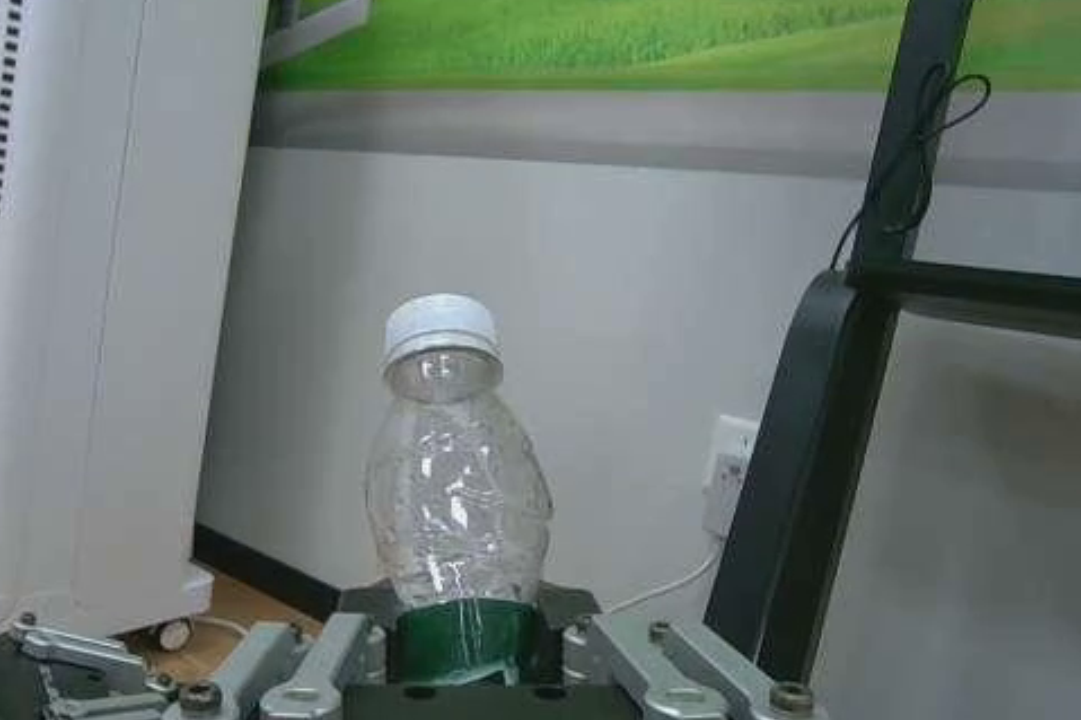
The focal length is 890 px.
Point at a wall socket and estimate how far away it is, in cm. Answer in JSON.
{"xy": [734, 434], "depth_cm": 93.9}
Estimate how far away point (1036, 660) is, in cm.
78.3
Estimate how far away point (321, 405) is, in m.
1.321
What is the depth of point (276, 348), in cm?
137.6
